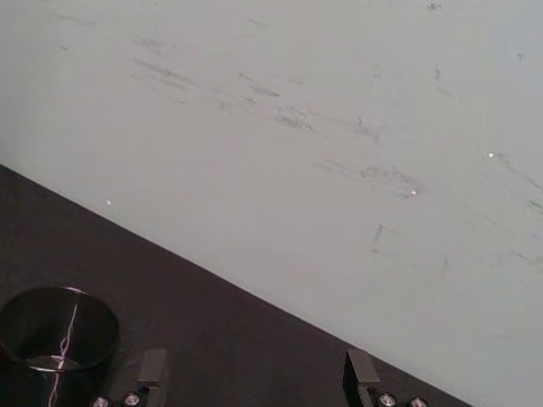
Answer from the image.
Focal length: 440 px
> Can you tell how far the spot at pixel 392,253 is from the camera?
40.4 cm
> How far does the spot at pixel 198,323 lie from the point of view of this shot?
36.4 cm
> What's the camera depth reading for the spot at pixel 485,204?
37.7 cm
